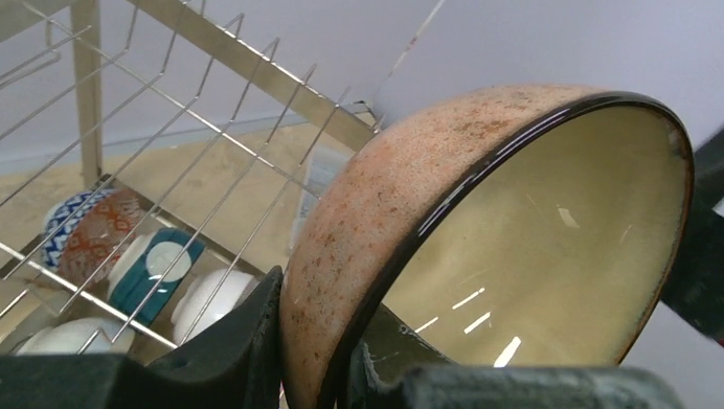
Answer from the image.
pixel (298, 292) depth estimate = 9.6 centimeters
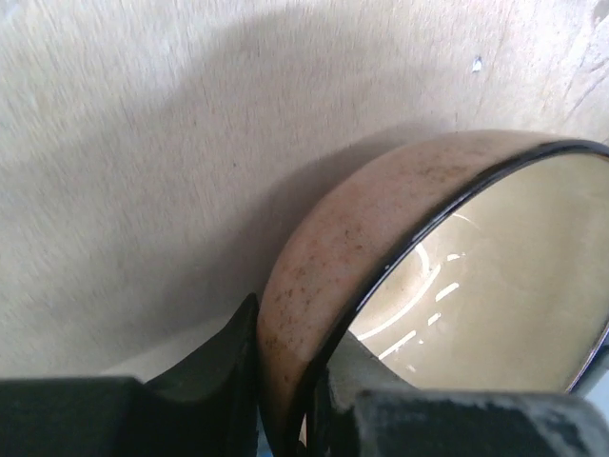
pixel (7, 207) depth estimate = 9.1 centimeters
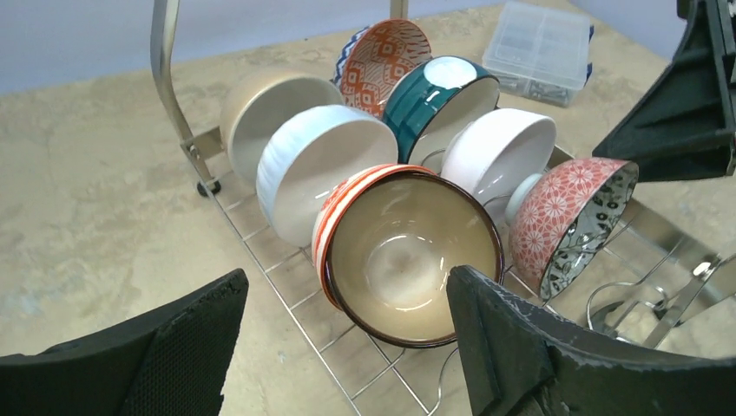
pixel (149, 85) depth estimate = 50.8 centimeters
